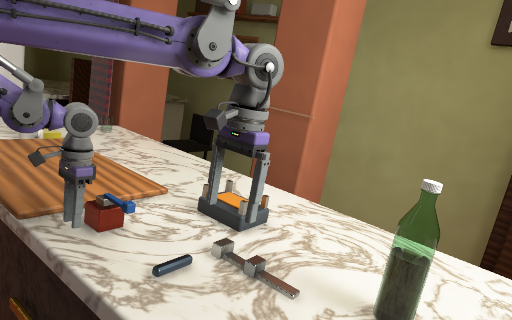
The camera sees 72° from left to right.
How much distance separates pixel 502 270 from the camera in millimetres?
2309

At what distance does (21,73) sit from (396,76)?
267.9cm

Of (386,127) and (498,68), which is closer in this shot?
(498,68)

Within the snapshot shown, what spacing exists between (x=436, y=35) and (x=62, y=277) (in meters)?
2.791

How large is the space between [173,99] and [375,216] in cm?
238.7

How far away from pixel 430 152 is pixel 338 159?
74.4 cm

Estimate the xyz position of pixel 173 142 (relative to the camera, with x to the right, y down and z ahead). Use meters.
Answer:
(-0.795, -0.169, 3.404)

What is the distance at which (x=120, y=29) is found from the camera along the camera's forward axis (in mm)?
418

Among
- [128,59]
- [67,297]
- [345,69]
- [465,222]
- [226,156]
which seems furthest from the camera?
[226,156]

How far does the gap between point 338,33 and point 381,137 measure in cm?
132.8

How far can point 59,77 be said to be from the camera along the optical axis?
4.125 metres

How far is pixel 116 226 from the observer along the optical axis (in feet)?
2.914

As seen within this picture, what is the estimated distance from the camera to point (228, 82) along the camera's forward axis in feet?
12.567

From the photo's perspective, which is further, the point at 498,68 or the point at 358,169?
the point at 358,169

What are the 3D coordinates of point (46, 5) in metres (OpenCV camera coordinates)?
(-0.223, -0.165, 0.377)

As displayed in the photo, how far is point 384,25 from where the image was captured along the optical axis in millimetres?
2810

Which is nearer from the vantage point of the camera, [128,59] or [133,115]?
[128,59]

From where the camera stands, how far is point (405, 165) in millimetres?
2783

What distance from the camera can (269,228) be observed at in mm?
1070

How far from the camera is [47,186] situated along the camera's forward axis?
3.340 ft

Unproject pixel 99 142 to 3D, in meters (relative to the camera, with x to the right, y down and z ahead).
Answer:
(-0.757, -0.085, 1.710)

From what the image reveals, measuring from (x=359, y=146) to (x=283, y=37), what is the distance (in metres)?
1.428

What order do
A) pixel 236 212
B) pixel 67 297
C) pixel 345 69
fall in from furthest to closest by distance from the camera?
pixel 345 69
pixel 236 212
pixel 67 297
